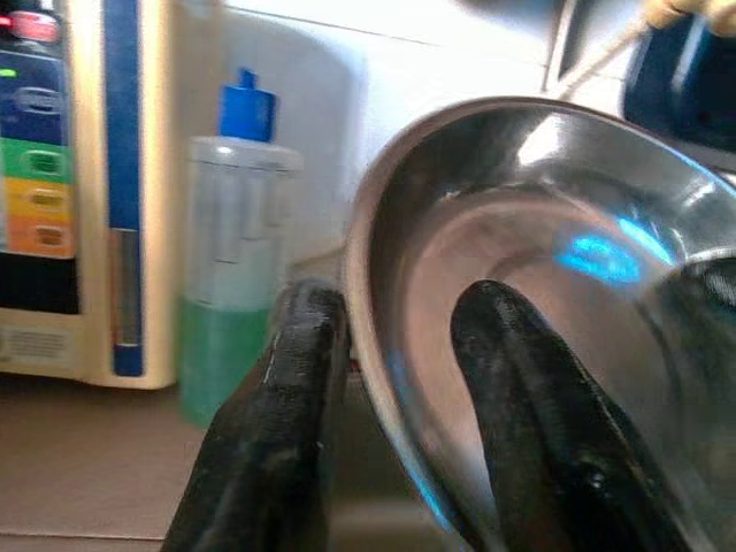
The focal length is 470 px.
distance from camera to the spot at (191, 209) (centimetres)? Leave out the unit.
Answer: 25.4
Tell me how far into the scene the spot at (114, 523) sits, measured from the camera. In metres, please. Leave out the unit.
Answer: 0.216
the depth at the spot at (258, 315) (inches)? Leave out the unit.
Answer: 10.7
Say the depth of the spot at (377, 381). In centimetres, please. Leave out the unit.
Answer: 8.1
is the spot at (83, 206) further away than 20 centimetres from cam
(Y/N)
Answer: Y
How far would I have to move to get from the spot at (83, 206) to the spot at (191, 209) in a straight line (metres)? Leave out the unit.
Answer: 0.055
